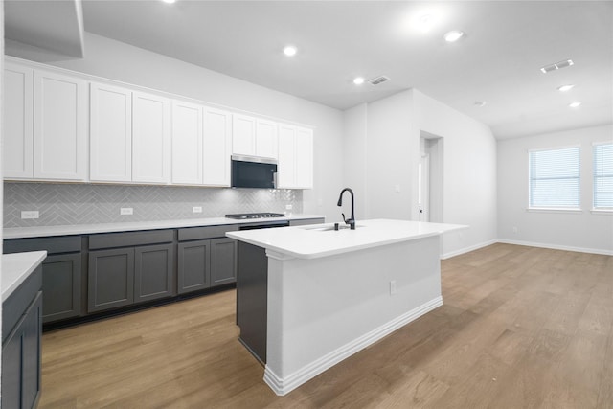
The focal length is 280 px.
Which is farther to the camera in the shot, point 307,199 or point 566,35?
point 307,199

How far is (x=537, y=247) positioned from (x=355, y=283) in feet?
21.3

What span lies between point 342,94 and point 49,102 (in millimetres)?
3714

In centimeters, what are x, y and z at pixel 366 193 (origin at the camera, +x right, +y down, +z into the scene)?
(109, -21, 507)

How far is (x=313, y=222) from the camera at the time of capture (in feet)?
14.1

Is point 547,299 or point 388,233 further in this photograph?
point 547,299

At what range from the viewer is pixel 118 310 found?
275 centimetres

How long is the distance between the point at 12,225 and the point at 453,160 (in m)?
6.38

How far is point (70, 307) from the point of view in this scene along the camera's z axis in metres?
2.45

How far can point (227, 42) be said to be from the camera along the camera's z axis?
3143 mm

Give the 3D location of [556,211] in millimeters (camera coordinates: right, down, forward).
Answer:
(5557, 149, 6227)

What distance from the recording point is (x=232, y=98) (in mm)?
4000

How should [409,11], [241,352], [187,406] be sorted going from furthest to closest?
[409,11], [241,352], [187,406]

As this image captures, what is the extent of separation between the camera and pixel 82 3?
2531 mm

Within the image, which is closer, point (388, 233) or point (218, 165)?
point (388, 233)

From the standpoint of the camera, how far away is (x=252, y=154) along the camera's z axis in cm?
391

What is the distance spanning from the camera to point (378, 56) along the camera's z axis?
342cm

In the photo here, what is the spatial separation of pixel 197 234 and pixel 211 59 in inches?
86.0

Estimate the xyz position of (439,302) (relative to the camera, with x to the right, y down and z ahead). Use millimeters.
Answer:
(1420, 1046, 2992)

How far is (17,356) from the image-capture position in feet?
3.98

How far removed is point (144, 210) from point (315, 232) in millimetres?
2221

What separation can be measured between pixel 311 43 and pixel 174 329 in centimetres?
324

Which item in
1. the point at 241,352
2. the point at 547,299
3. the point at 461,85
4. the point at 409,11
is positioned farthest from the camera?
the point at 461,85
